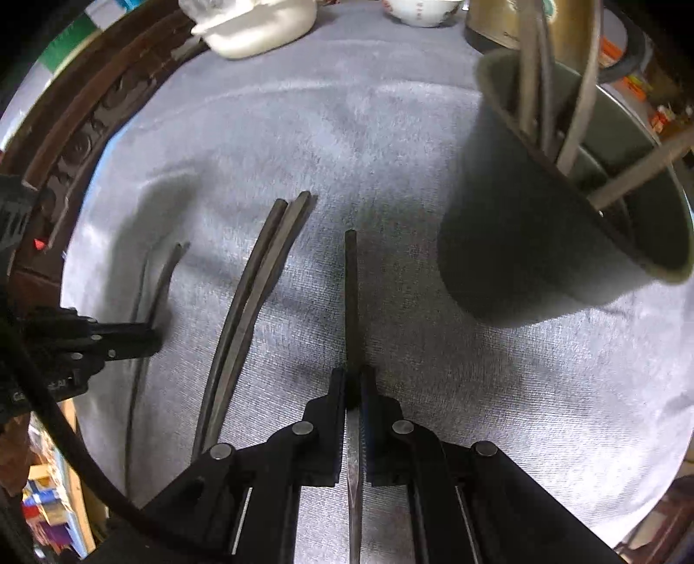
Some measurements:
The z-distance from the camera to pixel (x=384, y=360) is 4.9 inches.
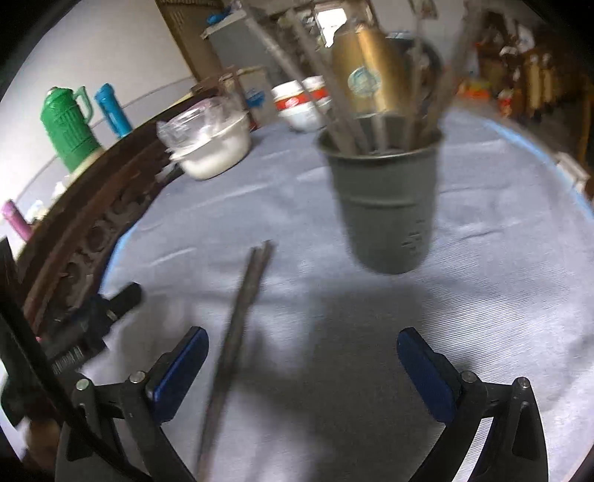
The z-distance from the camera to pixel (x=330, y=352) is 5.8 inches.
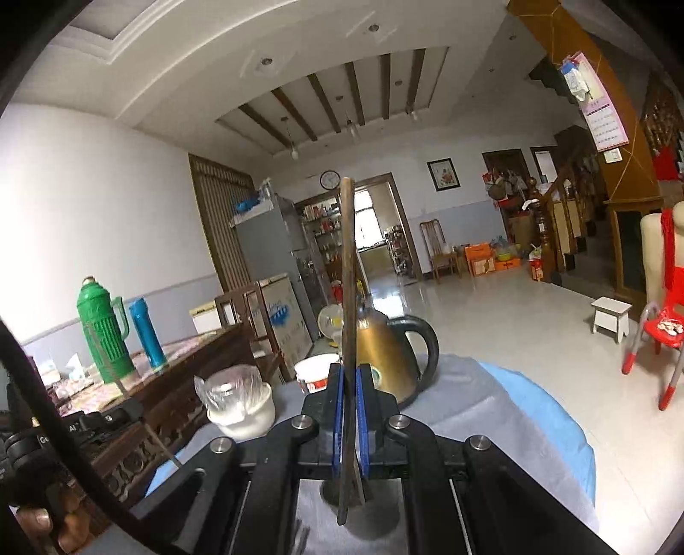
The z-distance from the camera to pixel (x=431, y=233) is 169.9 inches.
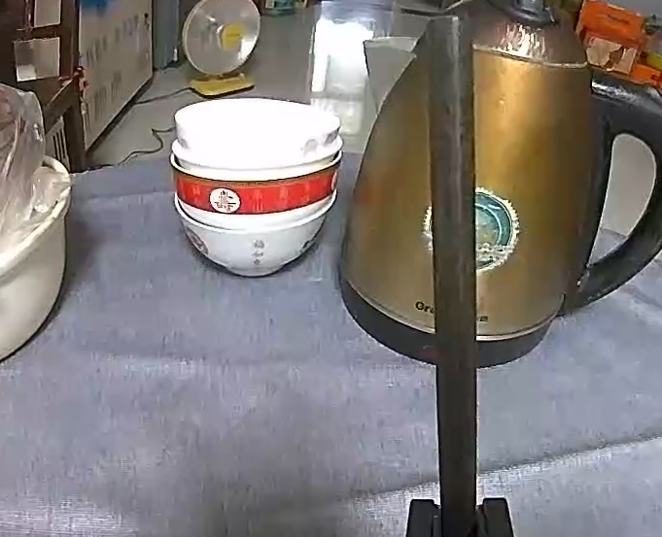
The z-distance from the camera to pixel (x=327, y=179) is 15.6 inches.
